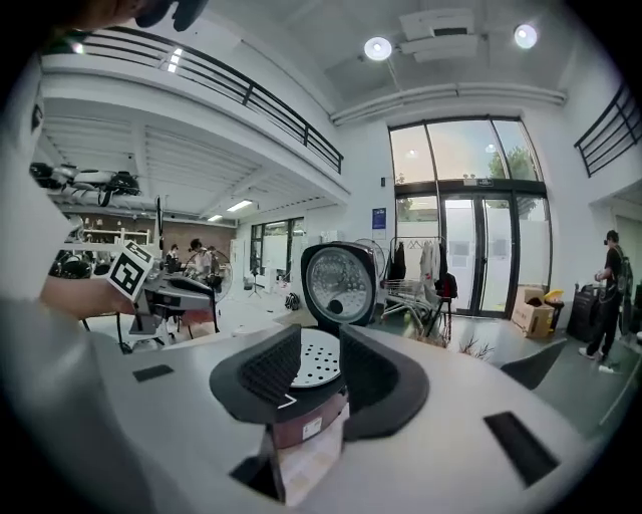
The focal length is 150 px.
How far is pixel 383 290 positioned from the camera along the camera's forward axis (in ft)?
9.744

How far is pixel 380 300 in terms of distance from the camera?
3.002 metres

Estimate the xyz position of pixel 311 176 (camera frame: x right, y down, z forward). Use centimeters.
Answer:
(-18.0, -128.9, 241.6)

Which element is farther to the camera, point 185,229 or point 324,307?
point 185,229

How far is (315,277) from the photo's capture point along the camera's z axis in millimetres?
494

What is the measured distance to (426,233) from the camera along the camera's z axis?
2.758 metres

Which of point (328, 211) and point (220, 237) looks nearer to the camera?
point (328, 211)

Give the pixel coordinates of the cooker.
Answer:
[312, 372]

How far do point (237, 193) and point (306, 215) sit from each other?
76.36 inches

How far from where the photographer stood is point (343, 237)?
3.525m

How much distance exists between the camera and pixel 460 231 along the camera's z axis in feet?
7.869

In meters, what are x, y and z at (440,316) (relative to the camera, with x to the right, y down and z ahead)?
(2.158, 1.171, 2.235)

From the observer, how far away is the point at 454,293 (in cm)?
209.5

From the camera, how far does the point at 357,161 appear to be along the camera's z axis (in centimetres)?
341.1

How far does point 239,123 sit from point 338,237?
2.675 metres

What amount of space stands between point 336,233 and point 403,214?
5.049 feet

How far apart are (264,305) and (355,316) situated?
3920 mm

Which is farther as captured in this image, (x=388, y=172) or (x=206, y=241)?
(x=206, y=241)
